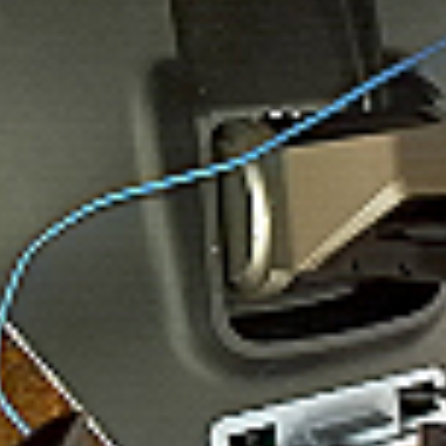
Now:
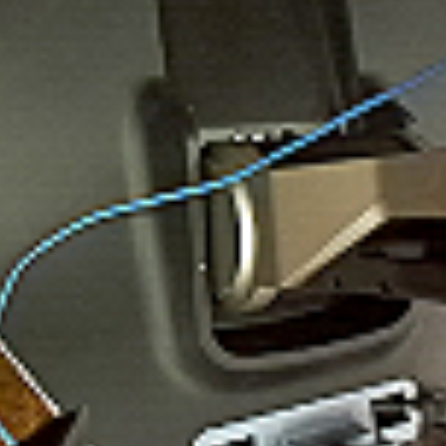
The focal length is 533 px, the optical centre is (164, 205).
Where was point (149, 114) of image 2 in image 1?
[160, 96]
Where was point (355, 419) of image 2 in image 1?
[378, 408]
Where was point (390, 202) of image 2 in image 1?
[409, 178]
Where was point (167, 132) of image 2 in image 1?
[178, 113]
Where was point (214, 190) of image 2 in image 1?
[223, 172]
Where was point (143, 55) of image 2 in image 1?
[155, 36]
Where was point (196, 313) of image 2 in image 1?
[210, 300]
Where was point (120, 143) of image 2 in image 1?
[131, 125]
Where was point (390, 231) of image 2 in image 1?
[410, 210]
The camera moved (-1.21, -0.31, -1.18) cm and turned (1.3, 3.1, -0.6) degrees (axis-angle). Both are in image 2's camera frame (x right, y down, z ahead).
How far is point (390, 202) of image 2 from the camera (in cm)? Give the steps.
Same point in image 1: (409, 178)
Lens distortion: small
Without the rotation = (409, 178) rotated by (-1.3, -3.1, 0.6) degrees = (375, 193)
Shift in x = 375 - 390 = -15 px
Pixels from centre = 375 - 164 = 211 px
Depth = (focal length × move right - pixels from centre × move ahead) / shift = (533 × (-1.21) - 211 × (-1.18)) / (-15) = (-644.93 - (-248.98)) / (-15) = -395.95 / (-15) = 26.4 cm
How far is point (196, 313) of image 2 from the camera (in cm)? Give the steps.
Same point in image 1: (210, 300)
Lens distortion: small
Without the rotation = (210, 300) rotated by (-1.3, -3.1, 0.6) degrees = (180, 313)
Shift in x = 180 - 196 = -16 px
Pixels from centre = 180 - 164 = 16 px
Depth = (focal length × move right - pixels from centre × move ahead) / shift = (533 × (-1.21) - 16 × (-1.18)) / (-16) = (-644.93 - (-18.88)) / (-16) = -626.05 / (-16) = 39.1 cm
